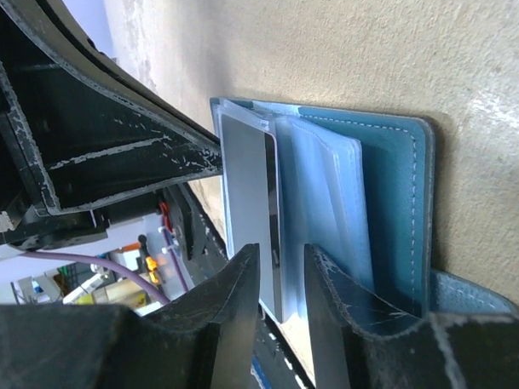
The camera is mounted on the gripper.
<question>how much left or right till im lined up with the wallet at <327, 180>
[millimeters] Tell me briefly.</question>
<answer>15 millimetres right, more or less.</answer>
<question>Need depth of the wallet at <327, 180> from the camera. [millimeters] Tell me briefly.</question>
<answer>Looks like 117 millimetres.</answer>
